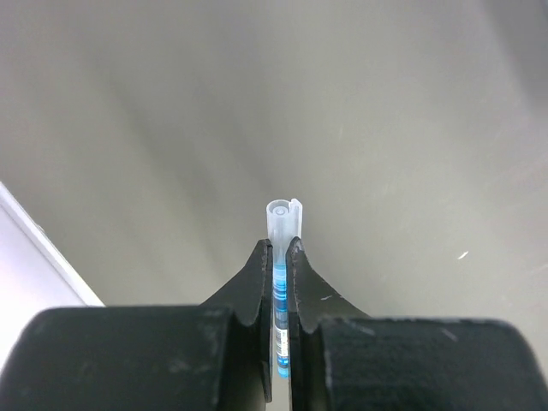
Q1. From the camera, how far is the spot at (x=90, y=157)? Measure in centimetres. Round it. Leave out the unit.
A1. 29

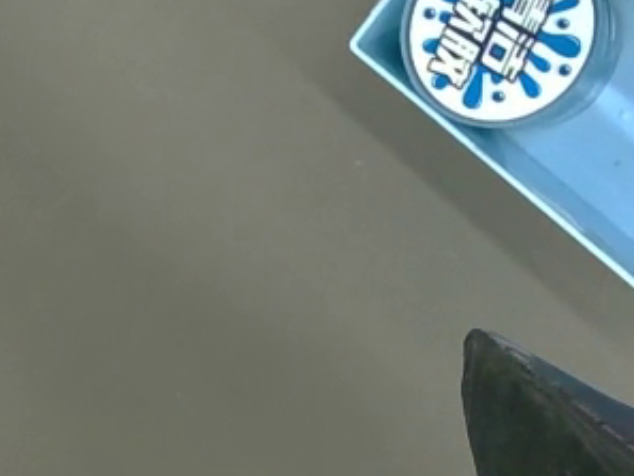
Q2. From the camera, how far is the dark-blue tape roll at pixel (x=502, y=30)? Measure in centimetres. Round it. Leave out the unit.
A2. 28

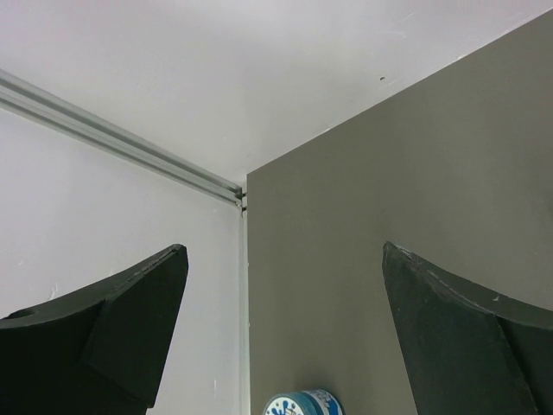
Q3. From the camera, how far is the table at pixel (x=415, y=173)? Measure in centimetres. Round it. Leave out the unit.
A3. 41

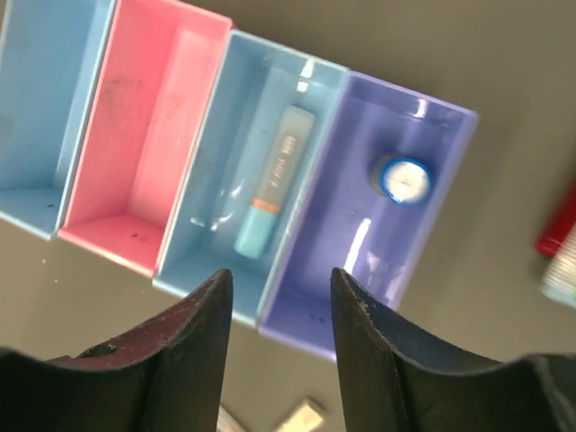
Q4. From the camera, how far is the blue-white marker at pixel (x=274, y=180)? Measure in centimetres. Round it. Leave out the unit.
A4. 29

